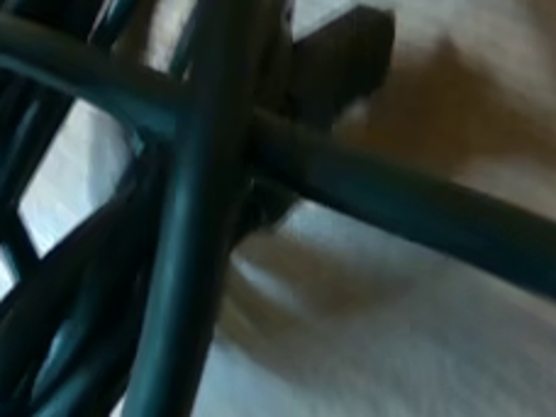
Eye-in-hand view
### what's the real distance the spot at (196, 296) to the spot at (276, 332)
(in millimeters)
approximately 103 mm

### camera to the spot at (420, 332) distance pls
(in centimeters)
approximately 15.2 cm

